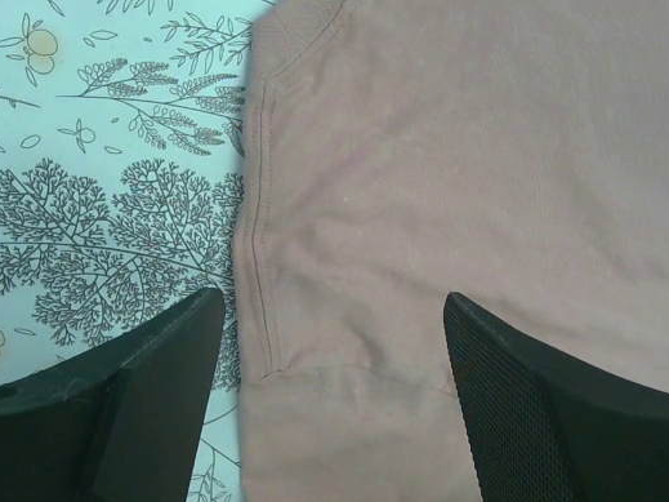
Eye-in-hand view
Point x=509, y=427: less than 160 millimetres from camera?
Yep.
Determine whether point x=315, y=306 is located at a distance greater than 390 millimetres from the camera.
Nope.
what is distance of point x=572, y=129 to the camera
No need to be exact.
282 millimetres.
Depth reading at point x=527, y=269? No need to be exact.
283 millimetres.
